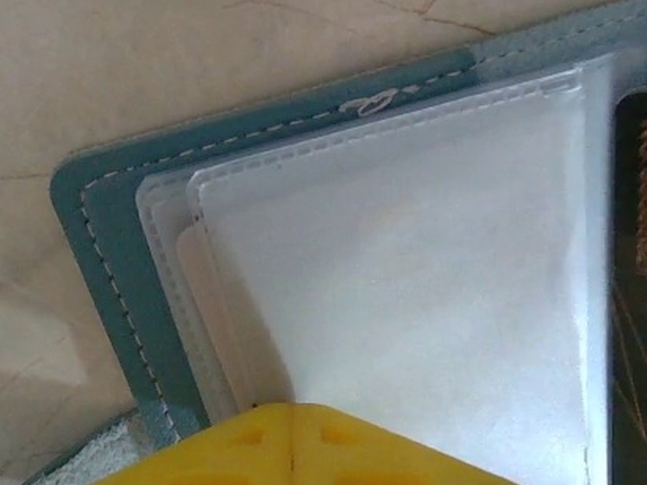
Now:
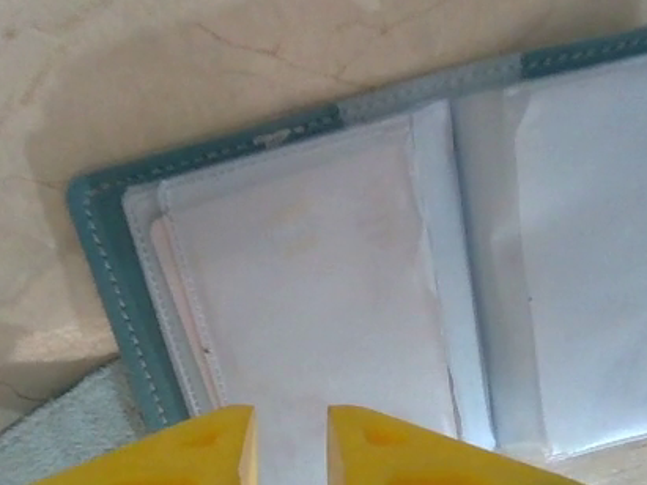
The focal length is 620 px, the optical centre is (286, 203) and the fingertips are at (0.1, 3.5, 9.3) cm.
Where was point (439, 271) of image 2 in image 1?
[592, 295]
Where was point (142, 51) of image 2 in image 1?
out of view
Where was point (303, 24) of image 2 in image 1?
out of view
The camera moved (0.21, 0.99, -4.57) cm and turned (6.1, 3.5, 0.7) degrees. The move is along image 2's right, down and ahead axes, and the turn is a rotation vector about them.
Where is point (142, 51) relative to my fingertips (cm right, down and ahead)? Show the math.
Match in image 1: out of view, so can't triangulate
Estimated depth ~ 11.9 cm
Right of the camera = (x - centre x) * depth / focal length = (142 - 286) * 11.9 / 620 = -2.8 cm
Down from the camera = (y - centre y) * depth / focal length = (51 - 203) * 11.9 / 620 = -2.9 cm
Offset = (right, down, depth) - fingertips = (-2.8, -2.9, 11.9) - (0.1, 3.5, 9.3) = (-2.9, -6.4, 2.6) cm
Between the fingers? no
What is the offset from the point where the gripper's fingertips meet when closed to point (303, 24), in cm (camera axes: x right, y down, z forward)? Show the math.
Match in image 1: out of view, so can't triangulate
Estimated depth ~ 12.5 cm
Right of the camera = (x - centre x) * depth / focal length = (303 - 286) * 12.5 / 620 = 0.3 cm
Down from the camera = (y - centre y) * depth / focal length = (24 - 203) * 12.5 / 620 = -3.6 cm
Offset = (right, down, depth) - fingertips = (0.3, -3.6, 12.5) - (0.1, 3.5, 9.3) = (0.2, -7.1, 3.2) cm
Between the fingers? no
